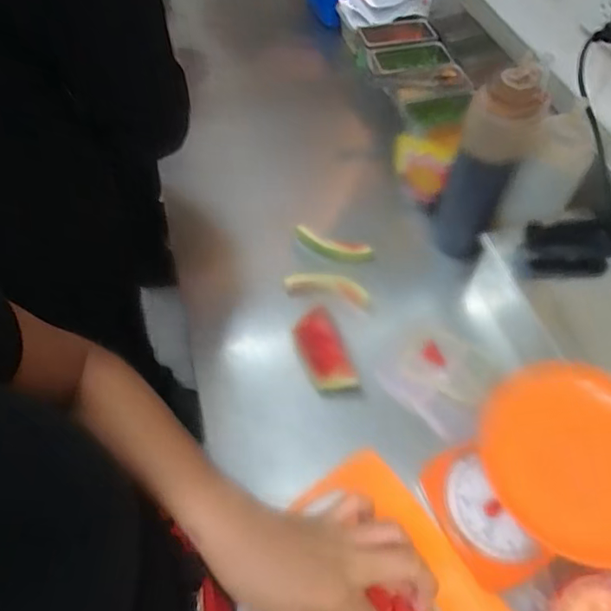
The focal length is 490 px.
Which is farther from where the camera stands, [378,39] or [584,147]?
[378,39]

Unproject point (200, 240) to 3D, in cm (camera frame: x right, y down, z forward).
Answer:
(-16.3, -10.1, 76.0)

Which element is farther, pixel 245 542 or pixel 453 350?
pixel 453 350

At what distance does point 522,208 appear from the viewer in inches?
24.48

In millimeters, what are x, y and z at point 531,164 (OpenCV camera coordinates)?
(271, -169, 586)

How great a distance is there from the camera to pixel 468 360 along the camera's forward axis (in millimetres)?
602

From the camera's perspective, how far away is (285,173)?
843mm

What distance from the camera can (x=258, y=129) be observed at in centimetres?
90.2

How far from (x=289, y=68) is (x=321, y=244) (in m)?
0.499

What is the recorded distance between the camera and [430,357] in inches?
24.30

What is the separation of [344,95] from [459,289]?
44.9 cm

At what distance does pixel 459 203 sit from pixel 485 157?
3.02 inches

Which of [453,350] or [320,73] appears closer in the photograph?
[453,350]

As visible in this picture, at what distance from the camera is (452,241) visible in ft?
2.254

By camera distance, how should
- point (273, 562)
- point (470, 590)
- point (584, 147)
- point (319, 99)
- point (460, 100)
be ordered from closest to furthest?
point (273, 562), point (470, 590), point (584, 147), point (460, 100), point (319, 99)

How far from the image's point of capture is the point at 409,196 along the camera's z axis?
755 mm

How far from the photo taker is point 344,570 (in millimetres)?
309

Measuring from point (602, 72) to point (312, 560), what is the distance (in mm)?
651

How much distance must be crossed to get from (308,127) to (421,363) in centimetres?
49.4

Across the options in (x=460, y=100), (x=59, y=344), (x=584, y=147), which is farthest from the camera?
(x=460, y=100)

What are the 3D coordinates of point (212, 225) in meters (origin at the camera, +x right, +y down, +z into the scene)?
(-0.143, -0.123, 0.754)

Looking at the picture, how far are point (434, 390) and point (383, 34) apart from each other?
0.680 metres

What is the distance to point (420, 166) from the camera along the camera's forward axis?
2.362 feet
